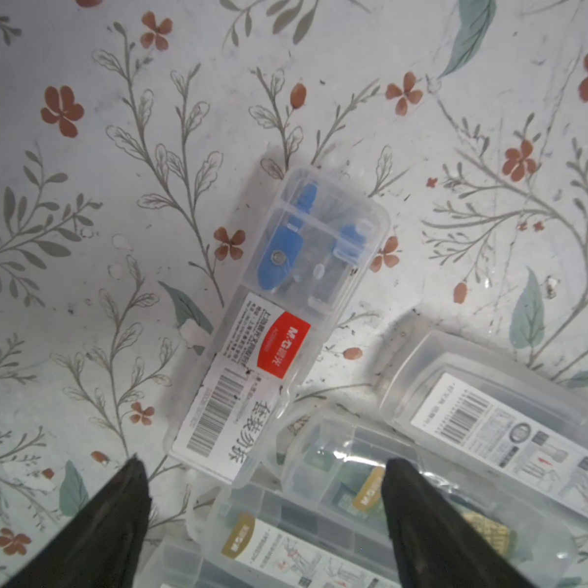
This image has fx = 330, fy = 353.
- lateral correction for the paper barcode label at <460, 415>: right
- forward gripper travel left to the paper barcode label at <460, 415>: 3.2 cm
